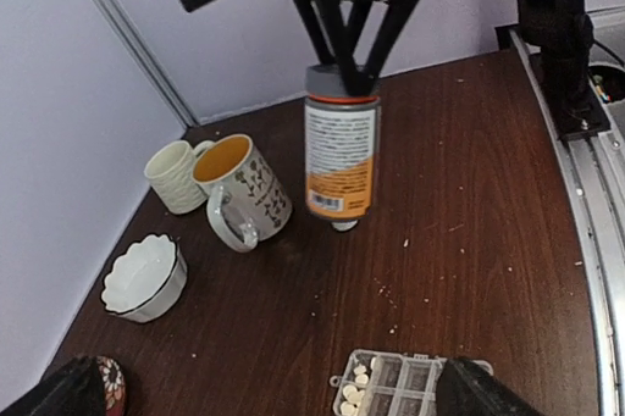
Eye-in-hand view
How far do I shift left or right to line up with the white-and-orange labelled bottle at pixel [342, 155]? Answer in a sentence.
I'd say 4.6 cm right.
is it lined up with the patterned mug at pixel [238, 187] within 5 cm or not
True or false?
false
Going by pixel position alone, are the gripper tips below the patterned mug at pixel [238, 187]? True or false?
True.
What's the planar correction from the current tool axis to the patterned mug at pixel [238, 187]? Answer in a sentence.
You'd move 3.9 cm left and 12.3 cm down.
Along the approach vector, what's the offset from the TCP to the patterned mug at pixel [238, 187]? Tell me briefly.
36.2 cm more.
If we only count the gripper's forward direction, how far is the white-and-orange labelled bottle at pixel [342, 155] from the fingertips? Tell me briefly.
18.5 cm in the pointing direction.
